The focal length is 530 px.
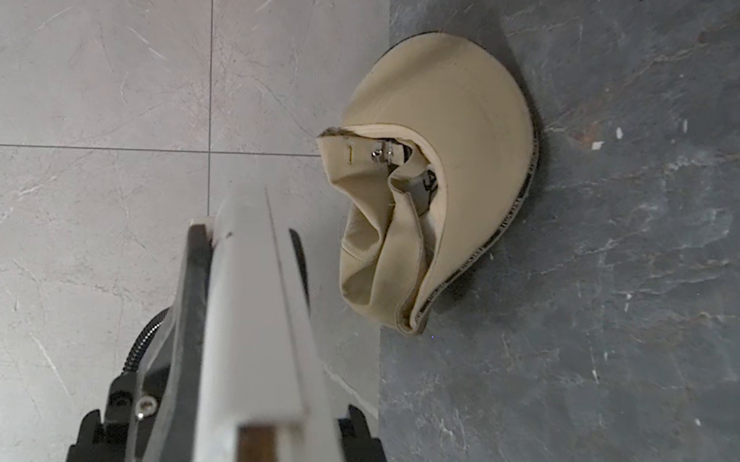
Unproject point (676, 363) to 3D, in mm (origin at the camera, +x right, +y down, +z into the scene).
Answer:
(130, 53, 272)

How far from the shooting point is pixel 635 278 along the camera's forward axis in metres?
0.289

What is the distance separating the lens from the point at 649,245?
0.281 metres

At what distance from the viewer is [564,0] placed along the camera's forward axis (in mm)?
324

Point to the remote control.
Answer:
(249, 338)

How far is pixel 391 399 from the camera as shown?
54.6 centimetres

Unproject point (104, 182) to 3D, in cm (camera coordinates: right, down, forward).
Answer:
(-28.7, -4.8, 51.8)

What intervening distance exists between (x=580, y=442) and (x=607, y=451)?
0.69 inches

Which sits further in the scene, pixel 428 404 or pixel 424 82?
pixel 428 404

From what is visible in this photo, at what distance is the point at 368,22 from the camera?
61.9 centimetres

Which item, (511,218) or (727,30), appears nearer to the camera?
(727,30)

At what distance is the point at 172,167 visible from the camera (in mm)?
545

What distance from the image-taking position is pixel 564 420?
0.333 m

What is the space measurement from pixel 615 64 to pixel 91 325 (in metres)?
0.514

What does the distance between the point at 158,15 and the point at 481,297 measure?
1.380 ft

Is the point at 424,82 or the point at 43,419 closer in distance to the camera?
the point at 424,82

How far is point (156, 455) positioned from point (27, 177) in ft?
1.619

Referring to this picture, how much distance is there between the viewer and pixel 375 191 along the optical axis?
0.460 meters
